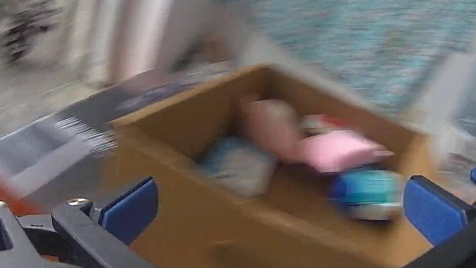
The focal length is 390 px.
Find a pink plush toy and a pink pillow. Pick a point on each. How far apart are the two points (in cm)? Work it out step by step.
Pink plush toy: pixel (273, 122), depth: about 51.9 cm
Pink pillow: pixel (342, 153), depth: about 51.4 cm
Difference across the image: about 10.3 cm
Depth difference = 51.9 - 51.4 = 0.5 cm
Straight-line distance = sqrt(difference across the image^2 + depth difference^2) = sqrt(10.3^2 + 0.5^2) = 10.3 cm
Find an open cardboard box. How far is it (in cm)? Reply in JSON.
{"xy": [257, 227], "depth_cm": 25.4}
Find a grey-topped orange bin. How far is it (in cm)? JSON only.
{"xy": [37, 166], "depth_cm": 39.6}
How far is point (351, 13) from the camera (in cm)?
191.2
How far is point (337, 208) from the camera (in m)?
0.483
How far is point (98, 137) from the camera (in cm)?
51.3
